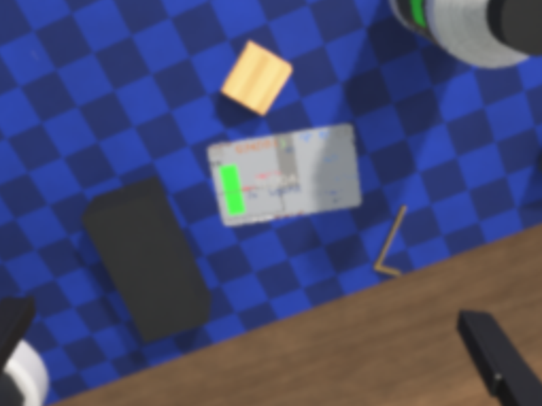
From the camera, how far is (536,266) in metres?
1.38

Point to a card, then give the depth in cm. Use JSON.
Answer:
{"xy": [285, 175], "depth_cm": 33.0}

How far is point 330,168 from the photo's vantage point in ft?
1.08

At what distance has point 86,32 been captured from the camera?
0.942 feet

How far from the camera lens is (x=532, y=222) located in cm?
35.1

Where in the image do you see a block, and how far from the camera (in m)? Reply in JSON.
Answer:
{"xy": [256, 77], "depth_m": 0.288}

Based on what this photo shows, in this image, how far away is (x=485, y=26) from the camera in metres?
0.20

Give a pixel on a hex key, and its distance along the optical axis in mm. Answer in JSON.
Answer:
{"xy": [387, 243], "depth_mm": 351}

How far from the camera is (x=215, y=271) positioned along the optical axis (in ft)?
1.18

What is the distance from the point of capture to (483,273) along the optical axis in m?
1.38
